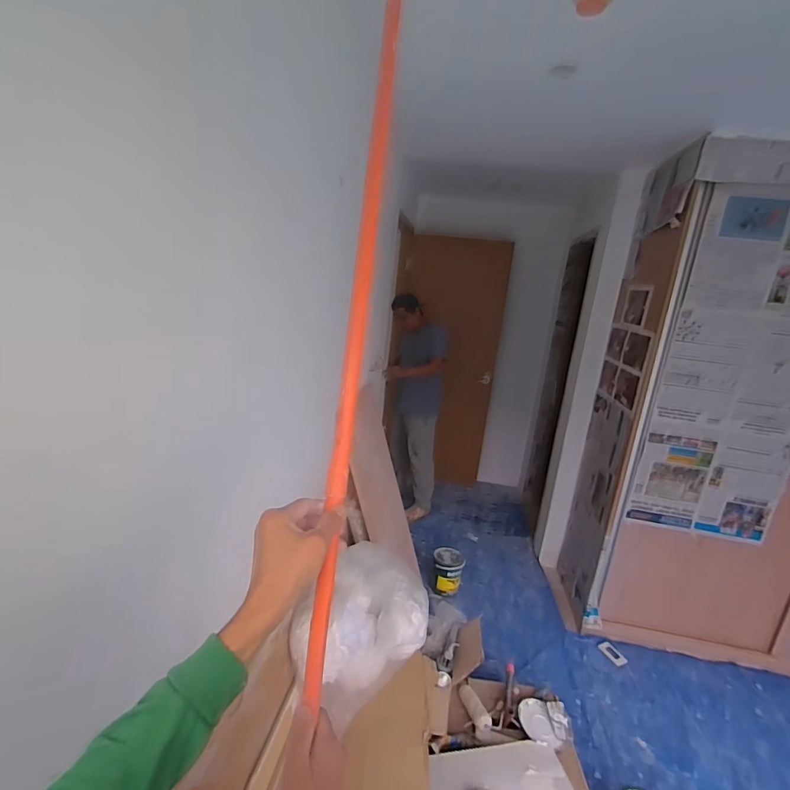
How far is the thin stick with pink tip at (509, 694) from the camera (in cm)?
155.5
